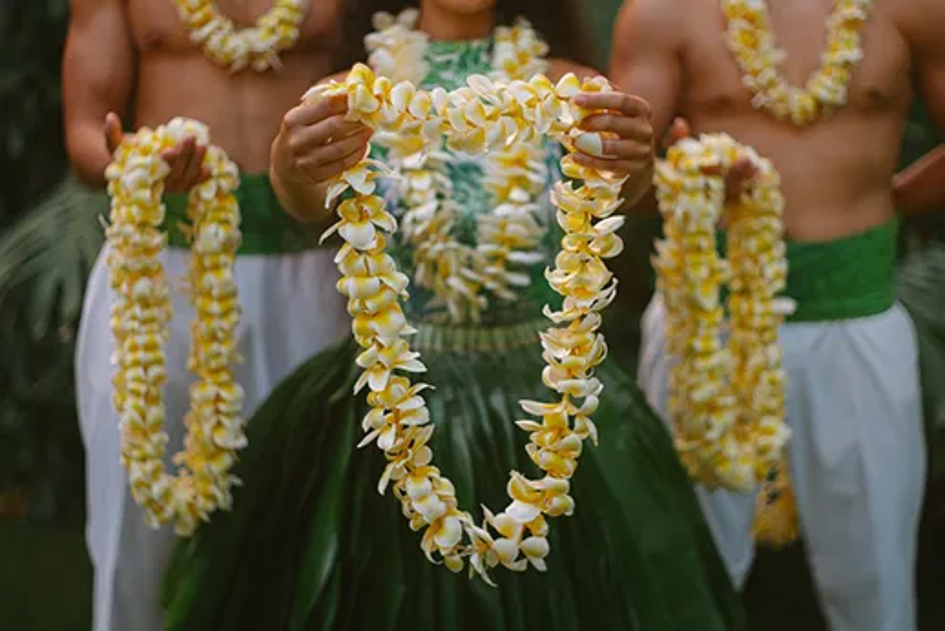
| camera-to-hanging lei loop at <559, 343> distance (meters) | 1.92 |
| farther from camera (the green waistband at <841, 276> vs the green fabric top at <467, 223>) | green waistband |
| distance from the hanging lei loop at <559, 343> to the green fabric top at <467, 223> (meters) | 0.29 |
| viewer distance to pixel <165, 489> (meters) | 2.16 |
| depth to pixel <803, 217> (meters) | 2.50 |
| farther from viewpoint pixel <365, 272> vs pixel <316, 51> | pixel <316, 51> |
